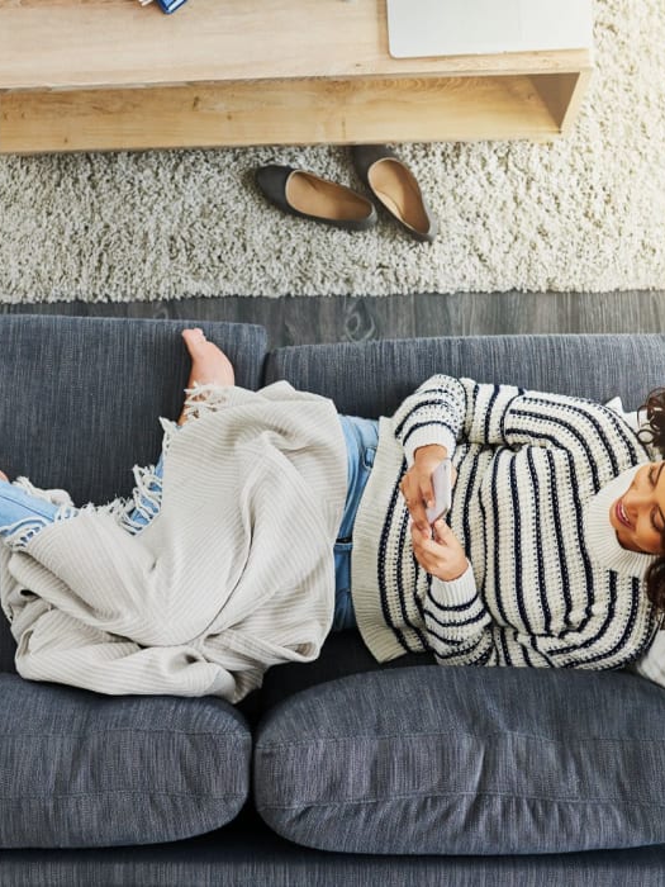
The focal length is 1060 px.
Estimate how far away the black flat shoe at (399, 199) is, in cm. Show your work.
Opposite edges: (367, 144), (427, 241)
True span parallel to the image plane ≈ 23.0 cm
Span in the image = √((427 − 367)² + (241 − 144)²) = 114 px
Depth = focal length × true span ÷ span in the image = 1060 × 23.0 ÷ 114 = 213.9 cm
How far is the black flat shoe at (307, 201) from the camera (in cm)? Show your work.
Opposite edges: (252, 178), (376, 219)
True span parallel to the image plane ≈ 26.4 cm
Span in the image = √((376 − 252)² + (219 − 178)²) = 131 px
Depth = focal length × true span ÷ span in the image = 1060 × 26.4 ÷ 131 = 213.6 cm
